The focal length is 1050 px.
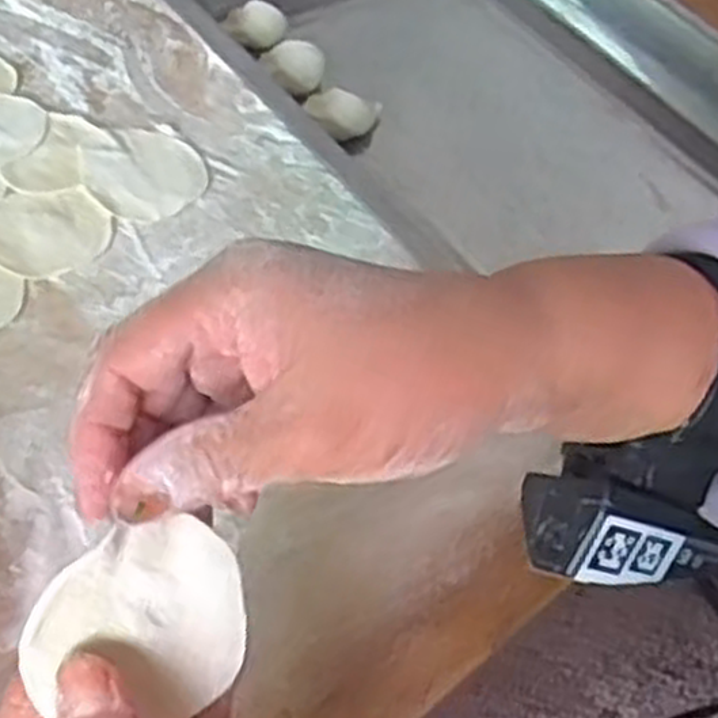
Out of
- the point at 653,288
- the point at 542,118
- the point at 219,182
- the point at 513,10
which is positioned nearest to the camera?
the point at 653,288

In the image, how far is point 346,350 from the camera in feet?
0.816

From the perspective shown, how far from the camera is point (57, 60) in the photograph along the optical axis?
0.572 metres

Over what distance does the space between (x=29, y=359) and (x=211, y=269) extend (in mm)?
216

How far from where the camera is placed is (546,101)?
1.968ft

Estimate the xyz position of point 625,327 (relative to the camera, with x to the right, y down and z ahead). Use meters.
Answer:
(0.070, -0.008, 0.282)

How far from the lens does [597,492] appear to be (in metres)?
0.310

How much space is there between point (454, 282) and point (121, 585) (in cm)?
11.3

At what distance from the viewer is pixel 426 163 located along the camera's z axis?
1.852 feet

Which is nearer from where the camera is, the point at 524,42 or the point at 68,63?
the point at 68,63

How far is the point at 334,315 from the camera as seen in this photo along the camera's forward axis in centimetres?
25.1

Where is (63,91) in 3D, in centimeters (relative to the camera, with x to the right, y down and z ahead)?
(-16.1, -14.6, 55.6)

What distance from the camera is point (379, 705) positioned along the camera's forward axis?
1.206 feet

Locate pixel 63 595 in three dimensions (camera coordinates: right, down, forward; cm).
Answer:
(-7.1, 5.7, 25.1)

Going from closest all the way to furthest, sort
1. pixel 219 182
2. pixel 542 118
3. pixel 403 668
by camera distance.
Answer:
pixel 403 668
pixel 219 182
pixel 542 118

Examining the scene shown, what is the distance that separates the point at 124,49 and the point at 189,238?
6.05 inches

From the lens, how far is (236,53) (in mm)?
527

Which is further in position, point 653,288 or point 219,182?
point 219,182

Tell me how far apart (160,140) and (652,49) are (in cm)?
29.0

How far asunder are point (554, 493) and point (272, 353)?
0.368 ft

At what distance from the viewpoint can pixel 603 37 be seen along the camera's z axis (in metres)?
0.628

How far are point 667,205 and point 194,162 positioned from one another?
9.78 inches

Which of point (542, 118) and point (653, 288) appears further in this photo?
point (542, 118)
